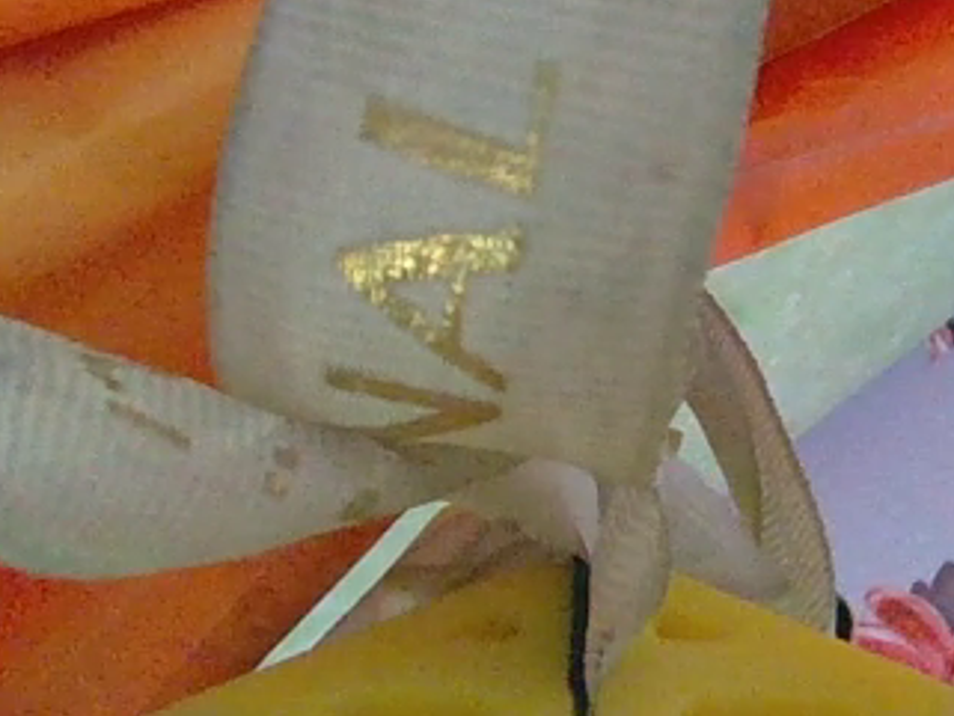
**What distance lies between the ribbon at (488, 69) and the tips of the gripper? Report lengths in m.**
0.047

